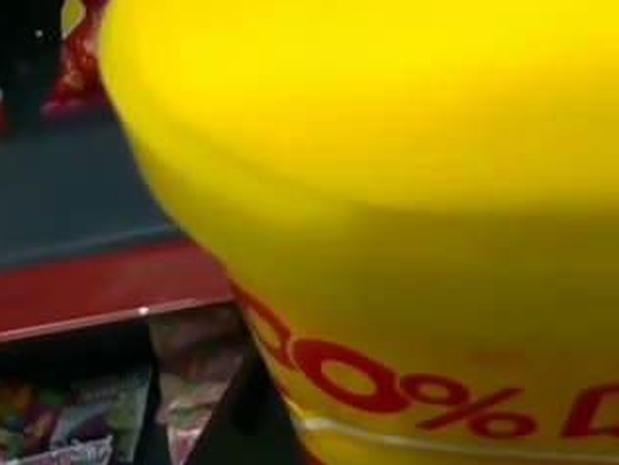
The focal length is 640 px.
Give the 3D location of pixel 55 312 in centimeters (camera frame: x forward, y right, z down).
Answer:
(38.7, -13.9, 4.6)

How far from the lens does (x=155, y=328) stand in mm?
854

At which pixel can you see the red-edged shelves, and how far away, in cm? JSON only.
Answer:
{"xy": [0, 295], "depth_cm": 38.8}

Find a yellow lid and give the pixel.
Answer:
[549, 157]

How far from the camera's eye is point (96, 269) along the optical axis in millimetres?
379

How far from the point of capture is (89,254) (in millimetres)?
380

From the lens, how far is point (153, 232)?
378 mm

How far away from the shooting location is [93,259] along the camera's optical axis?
1.243ft

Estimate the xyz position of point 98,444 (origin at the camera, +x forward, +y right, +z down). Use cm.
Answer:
(74.0, -22.6, 23.4)

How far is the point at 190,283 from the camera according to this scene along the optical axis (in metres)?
0.380

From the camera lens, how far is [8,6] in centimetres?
58.1

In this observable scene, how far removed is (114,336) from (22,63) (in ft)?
1.308

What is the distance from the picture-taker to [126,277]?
380 mm
